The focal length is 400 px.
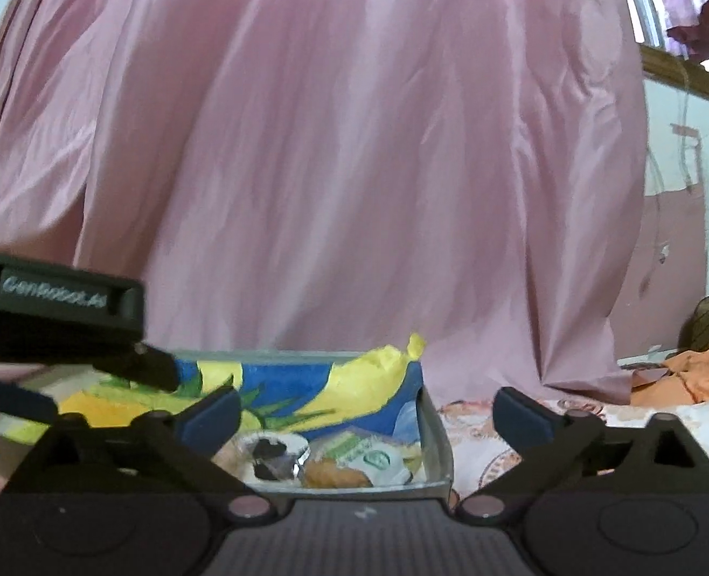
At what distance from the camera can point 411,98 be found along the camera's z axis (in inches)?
16.48

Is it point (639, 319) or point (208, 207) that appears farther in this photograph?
point (639, 319)

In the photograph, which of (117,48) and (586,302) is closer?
(117,48)

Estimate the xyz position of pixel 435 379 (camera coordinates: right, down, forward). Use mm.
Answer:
(100, 114, 484)

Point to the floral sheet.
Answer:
[651, 407]

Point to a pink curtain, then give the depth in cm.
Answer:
(337, 136), 41.4 cm

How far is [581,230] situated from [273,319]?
399 mm

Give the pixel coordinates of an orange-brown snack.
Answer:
(334, 475)

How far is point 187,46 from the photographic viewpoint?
1.344 feet

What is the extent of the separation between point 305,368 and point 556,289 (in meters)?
0.34

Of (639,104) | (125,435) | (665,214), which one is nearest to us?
(125,435)

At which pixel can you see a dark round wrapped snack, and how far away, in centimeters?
[272,451], 25.1 centimeters

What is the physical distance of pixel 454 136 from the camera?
450 mm

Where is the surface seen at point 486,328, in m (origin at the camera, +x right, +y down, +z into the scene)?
(0.178, 0.055, 0.518)

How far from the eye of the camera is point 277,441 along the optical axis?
271 millimetres

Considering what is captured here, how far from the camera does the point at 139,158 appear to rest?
15.67 inches

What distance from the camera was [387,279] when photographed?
0.47 meters

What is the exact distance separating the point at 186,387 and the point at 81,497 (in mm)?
361

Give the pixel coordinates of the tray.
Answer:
(437,451)

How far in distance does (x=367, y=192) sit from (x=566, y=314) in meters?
0.30

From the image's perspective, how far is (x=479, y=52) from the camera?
1.485 ft

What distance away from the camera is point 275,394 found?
0.37 metres
